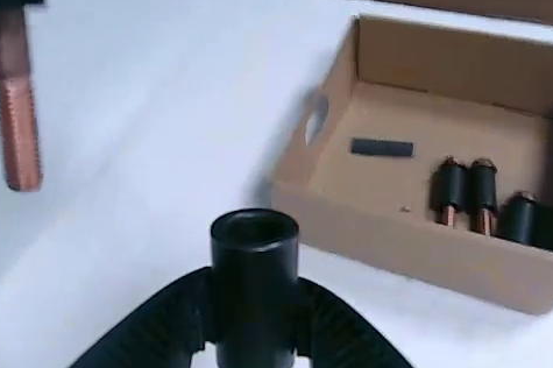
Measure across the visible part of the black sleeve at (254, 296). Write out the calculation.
Real size ≈ 2.4 cm
Opposite edges: (207, 300), (300, 293)
Apparent size = √((300 - 207)² + (300 - 293)²) = 93 px
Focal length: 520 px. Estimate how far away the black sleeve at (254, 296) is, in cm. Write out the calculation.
Depth = focal length · real size / apparent size = 520 · 2.4 / 93 = 13.4 cm
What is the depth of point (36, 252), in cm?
42.2
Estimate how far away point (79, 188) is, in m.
0.46
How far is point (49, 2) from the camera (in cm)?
63.9
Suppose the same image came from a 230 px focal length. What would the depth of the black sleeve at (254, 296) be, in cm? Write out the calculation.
Depth = focal length · real size / apparent size = 230 · 2.4 / 93 = 5.9 cm
